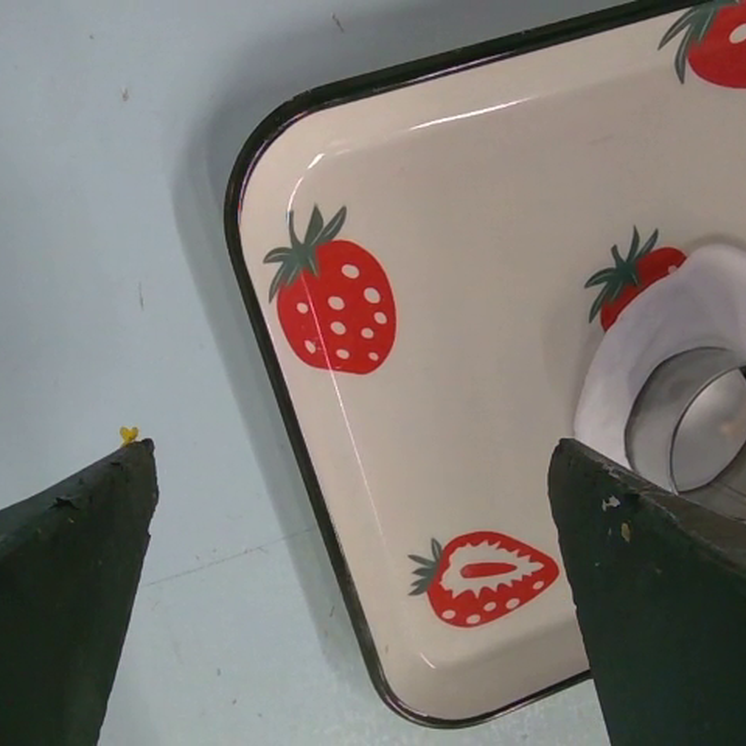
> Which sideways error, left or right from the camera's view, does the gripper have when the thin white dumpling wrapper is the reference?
left
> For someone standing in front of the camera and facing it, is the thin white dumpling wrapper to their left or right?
left
